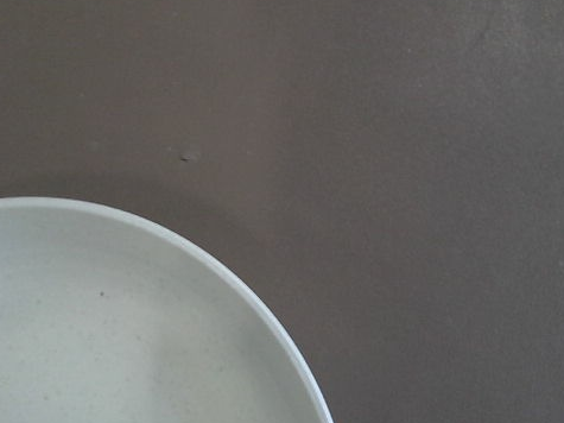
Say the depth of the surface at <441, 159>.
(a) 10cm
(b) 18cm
b
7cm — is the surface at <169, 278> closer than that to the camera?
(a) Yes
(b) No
b
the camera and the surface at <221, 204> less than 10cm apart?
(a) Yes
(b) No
b
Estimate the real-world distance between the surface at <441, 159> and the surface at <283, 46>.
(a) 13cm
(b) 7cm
b
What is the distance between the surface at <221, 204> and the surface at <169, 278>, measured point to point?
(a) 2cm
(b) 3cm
b
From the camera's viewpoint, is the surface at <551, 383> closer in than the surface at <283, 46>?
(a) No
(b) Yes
b
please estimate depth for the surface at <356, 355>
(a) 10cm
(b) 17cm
b
